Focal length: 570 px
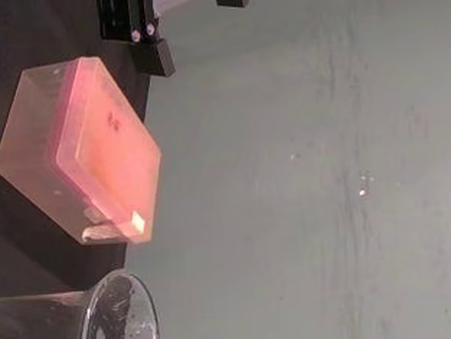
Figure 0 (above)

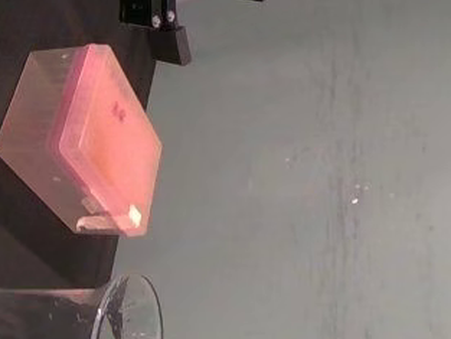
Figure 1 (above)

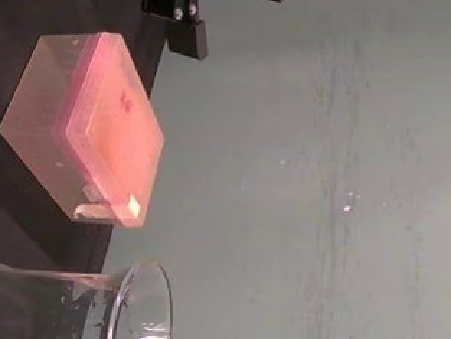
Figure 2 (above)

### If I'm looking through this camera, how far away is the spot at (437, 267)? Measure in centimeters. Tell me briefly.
I'd estimate 79.8 cm.

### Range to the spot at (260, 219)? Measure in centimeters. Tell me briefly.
The spot at (260, 219) sits about 88.5 cm away.

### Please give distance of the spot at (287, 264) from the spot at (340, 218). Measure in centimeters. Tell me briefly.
Estimated: 11.1 cm.

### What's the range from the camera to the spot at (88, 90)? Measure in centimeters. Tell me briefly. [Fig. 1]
I'd say 36.3 cm.

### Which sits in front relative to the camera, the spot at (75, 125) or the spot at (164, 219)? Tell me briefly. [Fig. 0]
The spot at (75, 125) is in front.

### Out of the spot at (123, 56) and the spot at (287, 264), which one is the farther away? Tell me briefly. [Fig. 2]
The spot at (287, 264) is deeper.

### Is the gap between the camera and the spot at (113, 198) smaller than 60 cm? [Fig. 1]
yes

